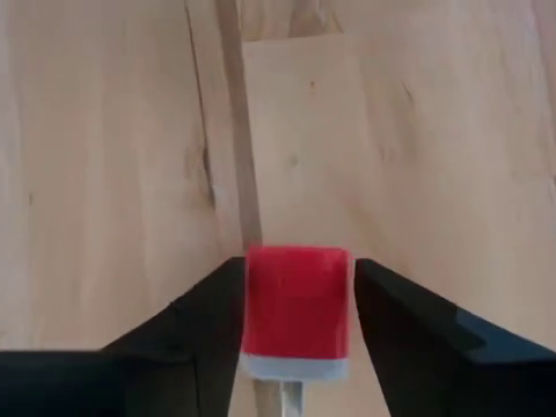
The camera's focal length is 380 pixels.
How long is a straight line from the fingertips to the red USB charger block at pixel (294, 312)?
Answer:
1.1 cm.
